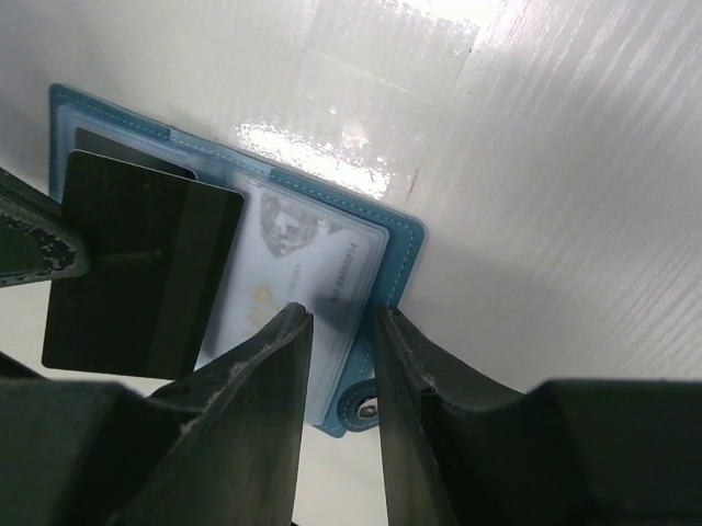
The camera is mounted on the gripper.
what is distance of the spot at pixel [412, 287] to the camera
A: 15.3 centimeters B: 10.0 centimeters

A

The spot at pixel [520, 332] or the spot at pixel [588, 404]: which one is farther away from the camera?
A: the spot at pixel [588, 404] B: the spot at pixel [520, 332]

B

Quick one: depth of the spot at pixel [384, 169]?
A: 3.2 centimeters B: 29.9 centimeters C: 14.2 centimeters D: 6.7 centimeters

C

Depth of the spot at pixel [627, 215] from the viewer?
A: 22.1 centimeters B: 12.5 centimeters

B

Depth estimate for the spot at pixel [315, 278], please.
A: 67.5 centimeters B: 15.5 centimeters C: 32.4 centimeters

B

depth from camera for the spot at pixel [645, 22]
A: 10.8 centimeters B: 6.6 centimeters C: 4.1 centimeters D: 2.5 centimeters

A

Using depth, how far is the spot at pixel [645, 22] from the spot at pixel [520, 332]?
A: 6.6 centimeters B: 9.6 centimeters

B

